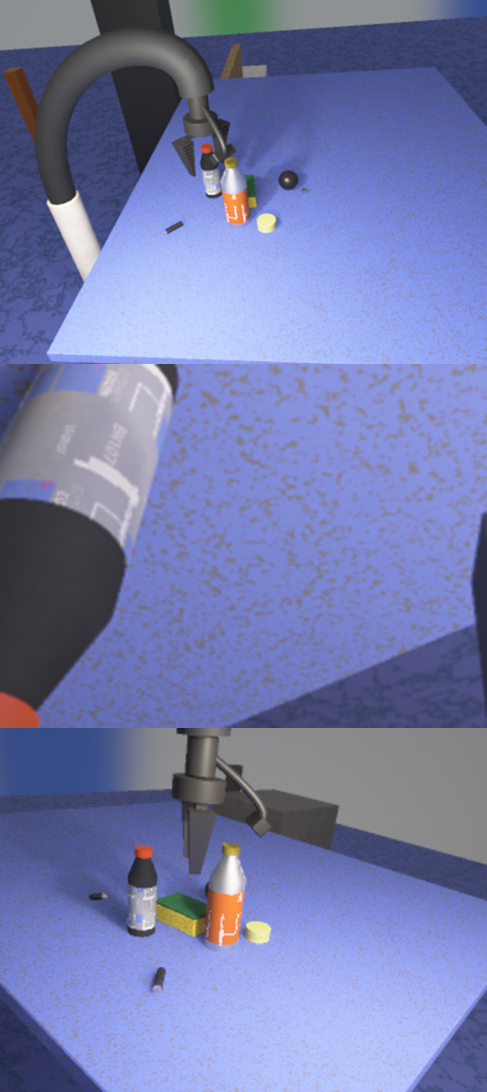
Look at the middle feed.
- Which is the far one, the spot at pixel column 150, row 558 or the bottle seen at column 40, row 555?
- The spot at pixel column 150, row 558 is more distant.
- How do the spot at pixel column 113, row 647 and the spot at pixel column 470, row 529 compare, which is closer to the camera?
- That would be the spot at pixel column 470, row 529.
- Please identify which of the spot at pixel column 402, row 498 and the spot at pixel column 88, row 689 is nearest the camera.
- The nearer one is the spot at pixel column 402, row 498.
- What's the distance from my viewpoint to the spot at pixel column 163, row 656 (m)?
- About 0.446 m.
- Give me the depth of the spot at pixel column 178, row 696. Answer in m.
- That's 0.485 m.
